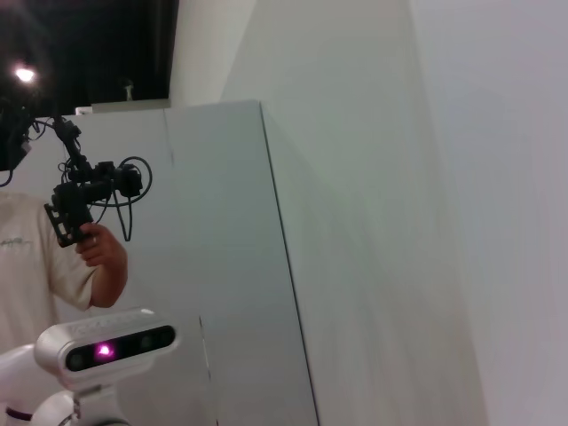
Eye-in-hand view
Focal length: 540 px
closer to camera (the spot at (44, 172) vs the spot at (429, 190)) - The spot at (429, 190)
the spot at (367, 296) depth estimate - 1.3 m
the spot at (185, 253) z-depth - 1.7 m
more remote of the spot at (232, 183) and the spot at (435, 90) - The spot at (232, 183)
